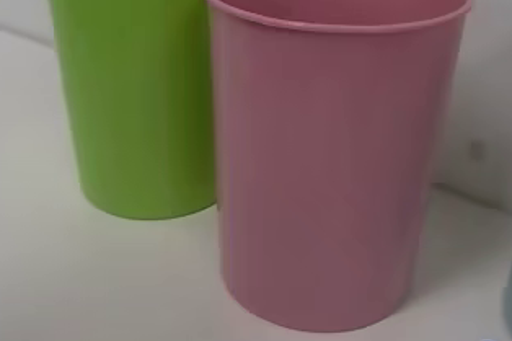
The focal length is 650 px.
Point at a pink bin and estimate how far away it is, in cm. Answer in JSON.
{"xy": [330, 108], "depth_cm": 35.2}
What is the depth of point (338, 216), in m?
0.393
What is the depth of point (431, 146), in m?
0.396
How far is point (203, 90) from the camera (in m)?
0.516
